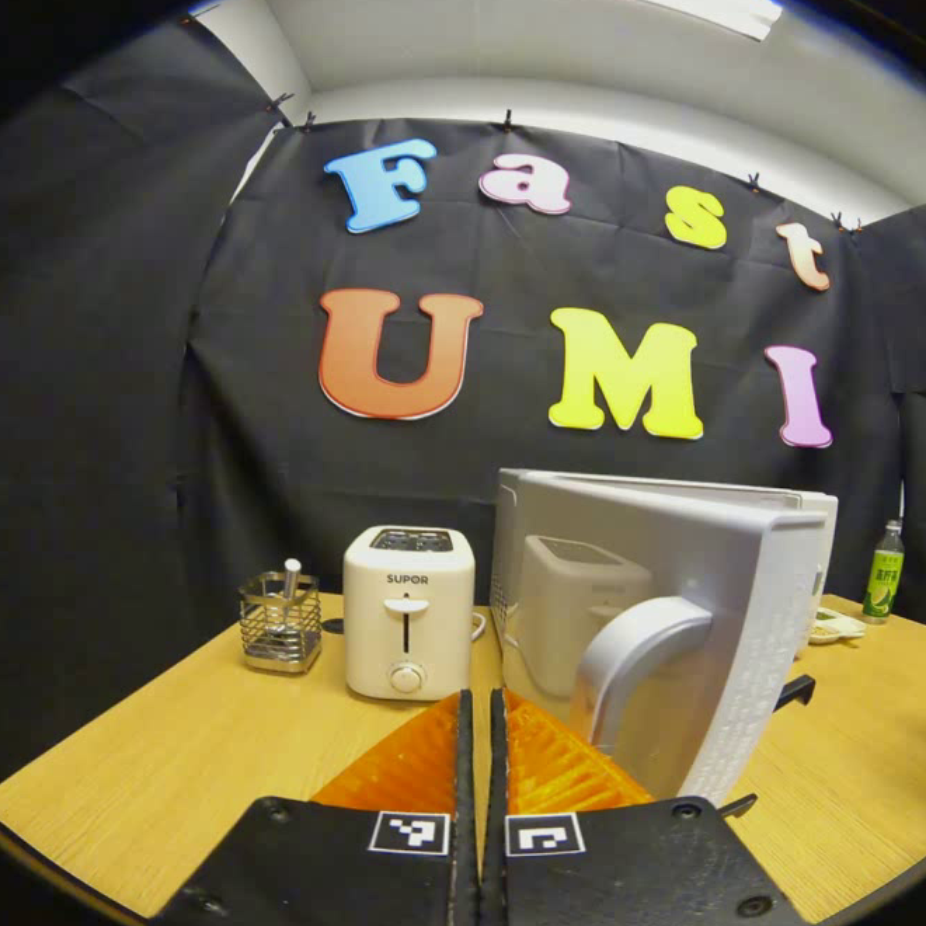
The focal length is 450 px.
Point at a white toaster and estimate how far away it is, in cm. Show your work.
Location: (411, 567)
Edges: (344, 613), (472, 613)
Apparent span = 472 − 344 = 128 px
True span ≈ 11.2 cm
Depth = focal length × true span ÷ apparent span = 450 × 11.2 ÷ 128 = 39.4 cm
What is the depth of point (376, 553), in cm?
37.5
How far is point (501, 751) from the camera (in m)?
0.100
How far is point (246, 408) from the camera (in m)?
0.696
